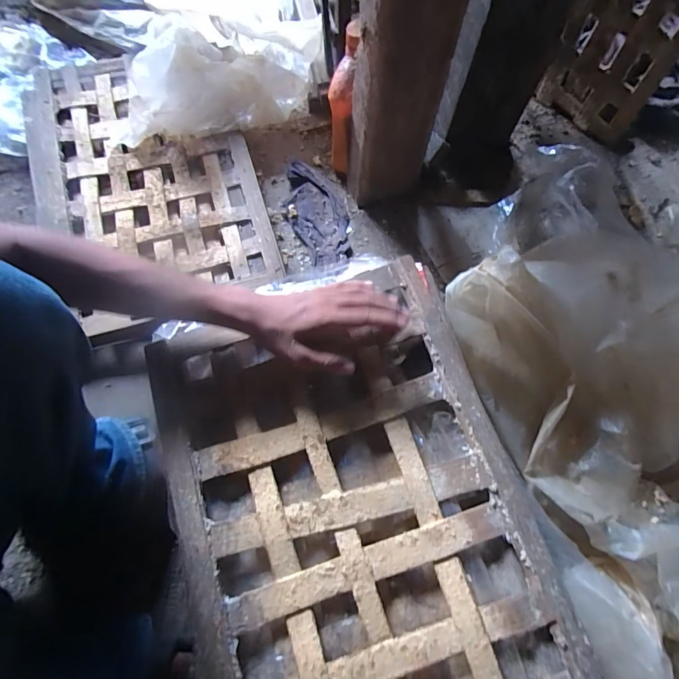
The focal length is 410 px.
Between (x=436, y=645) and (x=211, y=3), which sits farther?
(x=211, y=3)

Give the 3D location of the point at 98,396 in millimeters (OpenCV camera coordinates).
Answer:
(-356, 84, 603)

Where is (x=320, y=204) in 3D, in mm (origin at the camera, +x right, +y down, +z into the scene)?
(-32, -235, 710)

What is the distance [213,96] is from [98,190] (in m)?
0.251

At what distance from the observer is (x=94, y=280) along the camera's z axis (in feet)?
1.288

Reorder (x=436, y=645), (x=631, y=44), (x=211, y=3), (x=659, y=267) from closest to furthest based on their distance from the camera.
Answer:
(x=436, y=645) → (x=659, y=267) → (x=631, y=44) → (x=211, y=3)

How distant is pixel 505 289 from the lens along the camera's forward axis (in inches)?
17.64

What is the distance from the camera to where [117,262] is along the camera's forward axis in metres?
0.402

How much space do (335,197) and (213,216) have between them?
21.0 cm

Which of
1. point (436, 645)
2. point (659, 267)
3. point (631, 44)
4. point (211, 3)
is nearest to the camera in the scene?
point (436, 645)

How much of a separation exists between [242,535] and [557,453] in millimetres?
373

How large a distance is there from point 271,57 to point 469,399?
2.292ft

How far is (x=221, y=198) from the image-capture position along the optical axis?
2.264 feet

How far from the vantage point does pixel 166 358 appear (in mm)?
471

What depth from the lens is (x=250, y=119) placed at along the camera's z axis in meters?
0.715

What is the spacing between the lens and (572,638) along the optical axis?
14.62 inches

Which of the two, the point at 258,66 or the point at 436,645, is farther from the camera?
the point at 258,66

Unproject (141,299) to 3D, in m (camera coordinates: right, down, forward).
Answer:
(-0.198, -0.040, 0.409)

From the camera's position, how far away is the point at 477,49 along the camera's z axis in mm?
574

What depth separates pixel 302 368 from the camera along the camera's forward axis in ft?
1.519

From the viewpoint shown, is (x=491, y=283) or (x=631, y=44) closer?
(x=491, y=283)

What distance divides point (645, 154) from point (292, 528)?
858 millimetres

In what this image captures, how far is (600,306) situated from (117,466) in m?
0.592
